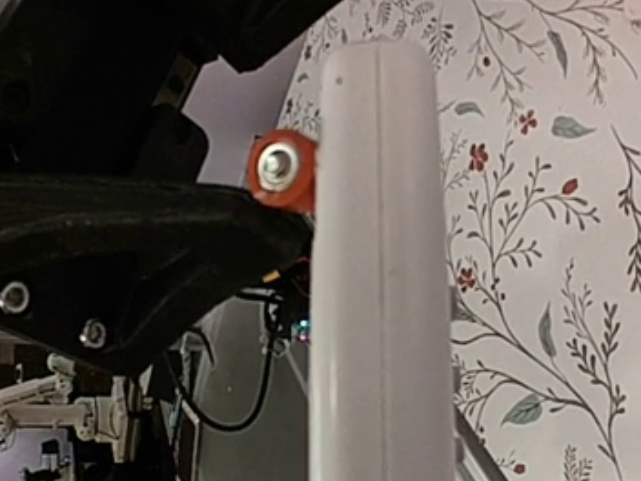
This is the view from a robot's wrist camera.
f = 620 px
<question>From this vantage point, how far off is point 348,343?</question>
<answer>6.7 centimeters</answer>
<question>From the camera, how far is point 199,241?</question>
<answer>9.5 centimeters</answer>
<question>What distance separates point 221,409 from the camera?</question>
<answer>78.4 centimeters</answer>
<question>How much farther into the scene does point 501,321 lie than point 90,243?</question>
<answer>24.6 centimeters</answer>
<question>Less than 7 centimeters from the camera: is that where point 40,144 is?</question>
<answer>no</answer>
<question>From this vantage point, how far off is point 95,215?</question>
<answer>9.4 centimeters</answer>
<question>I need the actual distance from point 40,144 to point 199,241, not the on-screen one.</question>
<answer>7.1 centimeters</answer>
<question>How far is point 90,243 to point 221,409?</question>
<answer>72.6 centimeters</answer>
